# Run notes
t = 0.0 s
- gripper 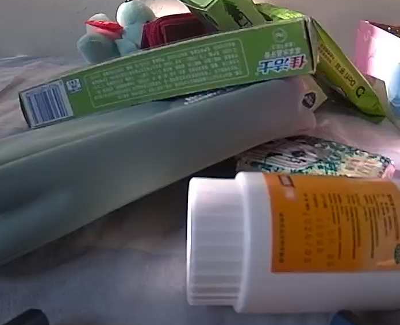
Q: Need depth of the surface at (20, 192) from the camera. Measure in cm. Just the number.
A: 15.5
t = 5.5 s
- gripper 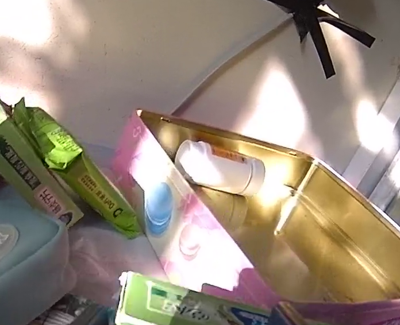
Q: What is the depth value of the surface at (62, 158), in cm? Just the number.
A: 27.6
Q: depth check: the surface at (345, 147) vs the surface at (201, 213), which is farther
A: surface at (345, 147)
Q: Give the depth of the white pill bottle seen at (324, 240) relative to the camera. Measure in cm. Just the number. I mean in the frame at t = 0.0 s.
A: 13.1
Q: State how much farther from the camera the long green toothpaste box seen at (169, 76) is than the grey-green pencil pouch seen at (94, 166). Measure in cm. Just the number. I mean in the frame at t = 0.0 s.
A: 8.2
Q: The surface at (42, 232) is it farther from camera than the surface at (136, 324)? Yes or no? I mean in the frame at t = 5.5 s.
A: yes
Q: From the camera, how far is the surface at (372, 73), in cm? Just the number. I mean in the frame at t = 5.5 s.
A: 66.8
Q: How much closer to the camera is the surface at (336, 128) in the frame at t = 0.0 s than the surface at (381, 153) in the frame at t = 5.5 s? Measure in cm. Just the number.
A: 40.2
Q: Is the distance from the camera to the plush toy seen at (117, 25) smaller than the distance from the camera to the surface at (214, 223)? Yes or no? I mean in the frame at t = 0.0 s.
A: no
